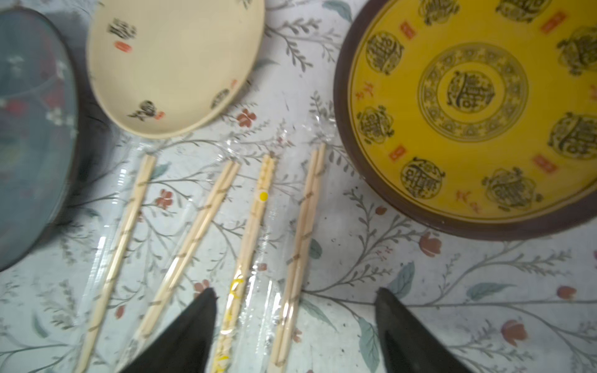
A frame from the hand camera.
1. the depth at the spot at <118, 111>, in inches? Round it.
Around 6 in.
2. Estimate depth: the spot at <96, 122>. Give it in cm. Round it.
Around 19 cm.
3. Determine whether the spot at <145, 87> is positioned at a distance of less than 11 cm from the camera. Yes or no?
No.
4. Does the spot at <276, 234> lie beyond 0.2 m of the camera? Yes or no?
No.
